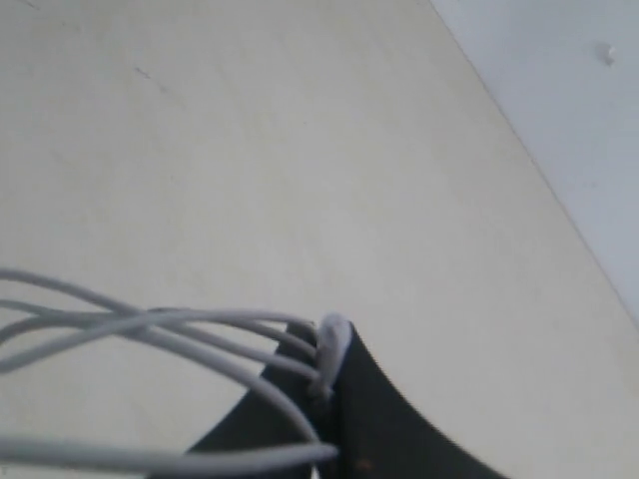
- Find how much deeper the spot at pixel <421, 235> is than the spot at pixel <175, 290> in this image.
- It's 8.4 centimetres deeper.
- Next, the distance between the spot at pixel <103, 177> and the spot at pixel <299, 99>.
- Just about 19.4 centimetres.
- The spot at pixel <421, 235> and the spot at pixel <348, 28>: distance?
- Straight line: 24.8 centimetres.
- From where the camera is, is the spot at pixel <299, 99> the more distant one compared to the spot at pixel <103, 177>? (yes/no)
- yes
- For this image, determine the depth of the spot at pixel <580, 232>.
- Around 50.1 centimetres.
